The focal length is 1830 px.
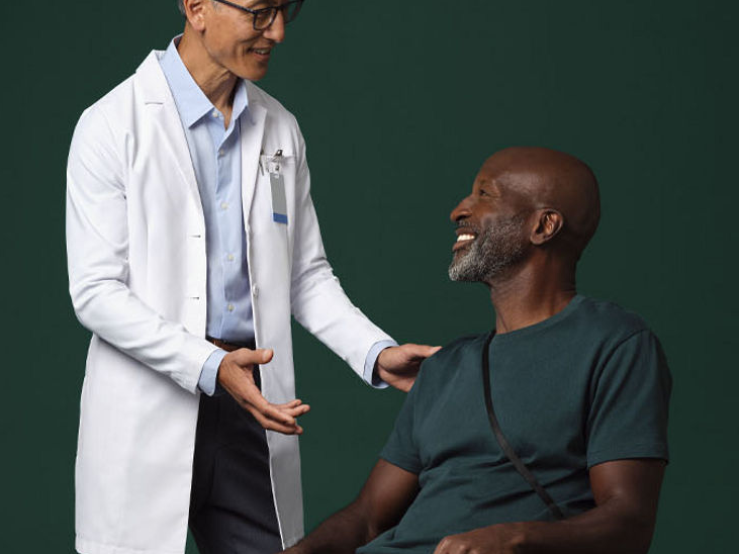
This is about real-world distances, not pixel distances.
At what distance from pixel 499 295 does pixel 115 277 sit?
768 mm

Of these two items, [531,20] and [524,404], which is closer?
[524,404]

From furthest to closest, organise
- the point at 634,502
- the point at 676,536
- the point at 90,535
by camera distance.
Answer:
1. the point at 676,536
2. the point at 90,535
3. the point at 634,502

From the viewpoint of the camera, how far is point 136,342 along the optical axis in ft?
11.3

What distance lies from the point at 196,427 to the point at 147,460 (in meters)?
0.12

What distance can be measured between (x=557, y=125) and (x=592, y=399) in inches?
138

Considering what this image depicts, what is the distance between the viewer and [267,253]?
3704mm

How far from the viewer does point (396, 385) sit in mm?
3694

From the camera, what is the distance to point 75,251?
3.56m

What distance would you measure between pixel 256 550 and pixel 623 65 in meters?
3.31

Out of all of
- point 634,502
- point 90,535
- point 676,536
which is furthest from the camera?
point 676,536

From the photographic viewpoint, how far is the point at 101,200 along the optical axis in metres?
3.56

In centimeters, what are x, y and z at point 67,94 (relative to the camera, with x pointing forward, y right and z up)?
(667, -111, 67)

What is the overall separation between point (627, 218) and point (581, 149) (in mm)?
297

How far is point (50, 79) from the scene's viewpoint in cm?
666

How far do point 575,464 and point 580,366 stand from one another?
16 centimetres

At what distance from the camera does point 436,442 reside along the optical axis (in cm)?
323

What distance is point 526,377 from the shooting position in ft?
10.3

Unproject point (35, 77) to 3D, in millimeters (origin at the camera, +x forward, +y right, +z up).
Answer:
(6666, -1223, 733)

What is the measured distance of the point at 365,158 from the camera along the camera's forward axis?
257 inches

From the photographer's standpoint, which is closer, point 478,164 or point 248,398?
point 248,398

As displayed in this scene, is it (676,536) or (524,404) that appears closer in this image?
(524,404)

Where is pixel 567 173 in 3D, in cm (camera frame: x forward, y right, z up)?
(328, 35, 18)
